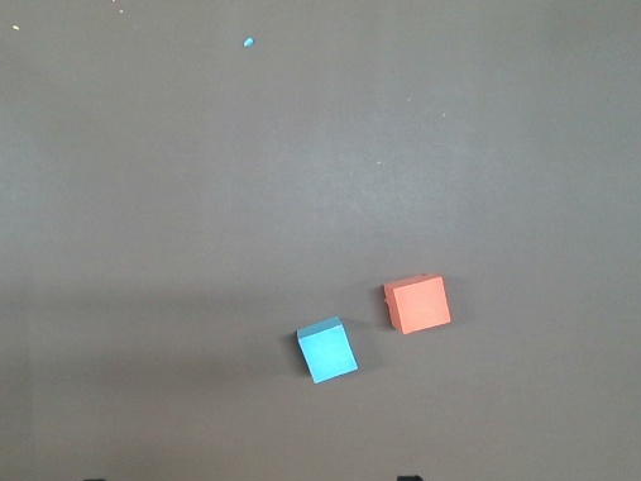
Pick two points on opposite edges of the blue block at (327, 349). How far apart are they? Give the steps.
Actual size ~ 5.7 cm
Edge pixels: (305, 357), (348, 342)
Size in pixels = sqrt((348 - 305)**2 + (357 - 342)**2) = 46 px
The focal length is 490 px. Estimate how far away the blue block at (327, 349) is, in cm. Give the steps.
Depth = focal length * actual size / size in pixels = 490 * 5.7 / 46 = 60.7 cm
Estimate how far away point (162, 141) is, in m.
0.62
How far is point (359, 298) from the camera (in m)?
0.66
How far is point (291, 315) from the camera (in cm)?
66.2
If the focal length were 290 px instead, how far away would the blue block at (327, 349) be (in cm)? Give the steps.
Depth = focal length * actual size / size in pixels = 290 * 5.7 / 46 = 35.9 cm
